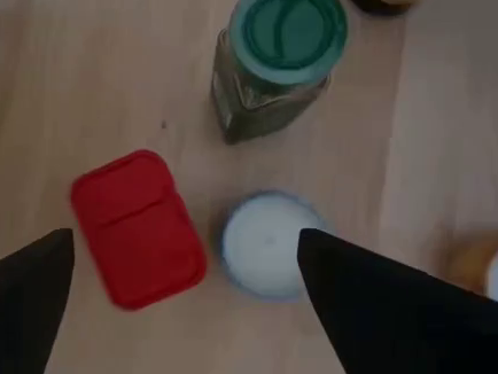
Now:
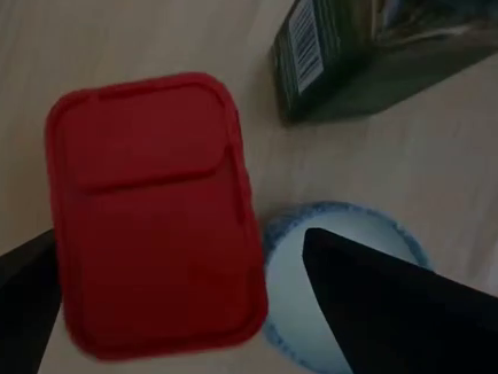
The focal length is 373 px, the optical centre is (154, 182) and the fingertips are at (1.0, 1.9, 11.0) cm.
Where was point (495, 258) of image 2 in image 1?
[382, 210]
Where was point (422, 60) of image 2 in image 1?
[281, 107]
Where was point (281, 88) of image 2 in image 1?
[220, 118]
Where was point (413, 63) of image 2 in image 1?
[277, 109]
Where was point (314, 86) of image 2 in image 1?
[232, 124]
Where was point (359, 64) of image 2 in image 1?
[246, 117]
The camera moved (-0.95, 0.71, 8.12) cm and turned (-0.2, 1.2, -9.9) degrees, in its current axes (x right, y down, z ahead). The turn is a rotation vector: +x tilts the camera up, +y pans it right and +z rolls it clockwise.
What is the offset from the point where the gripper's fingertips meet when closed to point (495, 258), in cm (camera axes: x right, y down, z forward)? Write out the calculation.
In image 1: (382, 210)
Lens distortion: small
Without the rotation = (382, 210) rotated by (0.2, -1.2, 9.9) degrees = (363, 246)
Shift in x = 363 − 495 = -132 px
Pixels from centre = 363 − 154 = 209 px
Depth = (focal length × move right − pixels from centre × move ahead) / shift = (373 × (-0.95) − 209 × 8.12) / (-132) = (-354.35 − 1697.08) / (-132) = -2051.43 / (-132) = 15.5 cm
Right of the camera ≈ 14.4 cm
Down from the camera ≈ 3.2 cm
Offset = (right, down, depth) − fingertips = (14.4, 3.2, 15.5) − (1.0, 1.9, 11.0) = (13.4, 1.3, 4.5) cm
Between the fingers? no
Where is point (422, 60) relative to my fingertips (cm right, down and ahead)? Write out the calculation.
In image 1: (281, 107)
Lens distortion: small
Without the rotation = (281, 107) rotated by (0.2, -1.2, 9.9) degrees = (283, 128)
Shift in x = 283 − 422 = -139 px
Pixels from centre = 283 − 154 = 129 px
Depth = (focal length × move right − pixels from centre × move ahead) / shift = (373 × (-0.95) − 129 × 8.12) / (-139) = (-354.35 − 1047.48) / (-139) = -1401.83 / (-139) = 10.1 cm
Right of the camera ≈ 7.4 cm
Down from the camera ≈ -3.4 cm
Offset = (right, down, depth) − fingertips = (7.4, -3.4, 10.1) − (1.0, 1.9, 11.0) = (6.4, -5.3, -0.9) cm
Between the fingers? no
